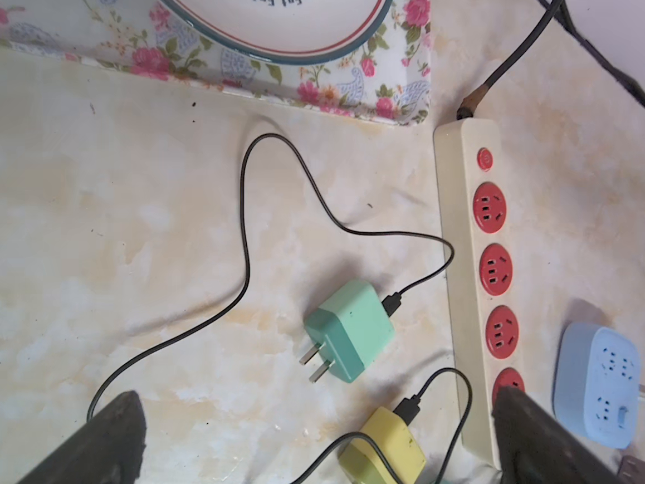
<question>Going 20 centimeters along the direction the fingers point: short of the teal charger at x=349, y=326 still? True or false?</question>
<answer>False.</answer>
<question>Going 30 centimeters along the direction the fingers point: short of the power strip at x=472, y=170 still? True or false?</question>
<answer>False.</answer>
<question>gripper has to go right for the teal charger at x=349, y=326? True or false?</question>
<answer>True.</answer>
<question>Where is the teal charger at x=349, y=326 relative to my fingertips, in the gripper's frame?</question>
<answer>Right 2.2 centimeters, down 7.6 centimeters, forward 11.1 centimeters.</answer>
